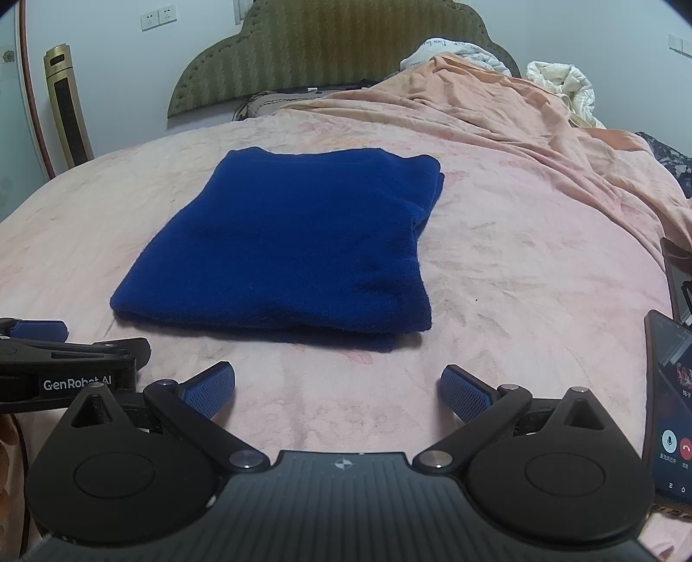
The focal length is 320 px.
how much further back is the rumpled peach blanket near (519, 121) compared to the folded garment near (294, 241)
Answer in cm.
28.1
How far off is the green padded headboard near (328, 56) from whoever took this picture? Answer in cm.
124.8
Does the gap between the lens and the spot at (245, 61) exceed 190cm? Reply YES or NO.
NO
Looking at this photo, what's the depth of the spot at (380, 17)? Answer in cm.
116.4
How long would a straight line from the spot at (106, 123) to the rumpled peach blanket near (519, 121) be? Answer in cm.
164.5
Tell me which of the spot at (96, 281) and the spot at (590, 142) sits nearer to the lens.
spot at (96, 281)
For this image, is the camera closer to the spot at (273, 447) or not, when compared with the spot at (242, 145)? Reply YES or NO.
YES
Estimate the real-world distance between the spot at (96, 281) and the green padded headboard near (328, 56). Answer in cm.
151.1
